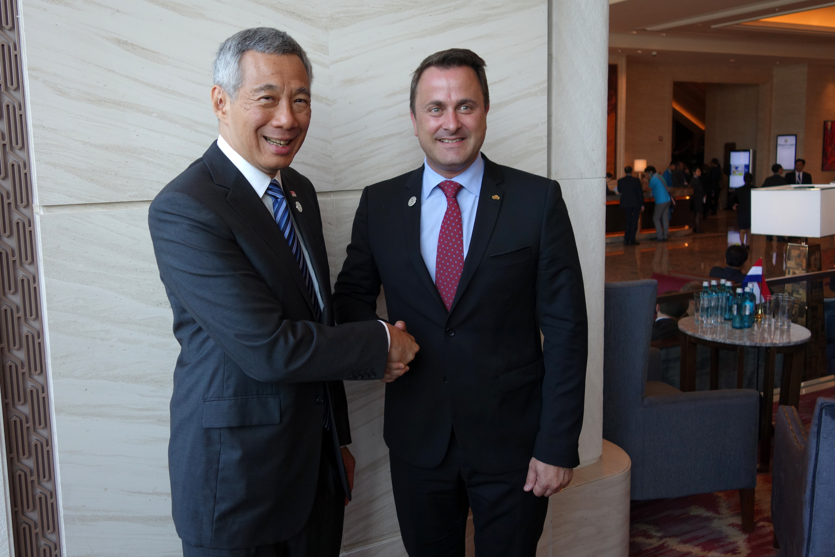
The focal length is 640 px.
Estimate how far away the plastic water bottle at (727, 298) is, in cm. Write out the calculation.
Opposite edges: (726, 280), (728, 320)
Actual size ≈ 28.4 cm
Size in pixels = √((728 - 726)² + (320 - 280)²) = 40 px
Distance from the camera = focal length × actual size / size in pixels = 640 × 28.4 / 40 = 454.4 cm
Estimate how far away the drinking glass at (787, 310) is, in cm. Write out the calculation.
Opposite edges: (788, 295), (783, 330)
Actual size ≈ 23.7 cm
Size in pixels = √((788 - 783)² + (330 - 295)²) = 35 px
Distance from the camera = focal length × actual size / size in pixels = 640 × 23.7 / 35 = 433.4 cm
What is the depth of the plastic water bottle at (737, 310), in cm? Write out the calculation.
Opposite edges: (738, 287), (737, 328)
Actual size ≈ 28.0 cm
Size in pixels = √((738 - 737)² + (328 - 287)²) = 41 px
Distance from the camera = focal length × actual size / size in pixels = 640 × 28.0 / 41 = 437.1 cm
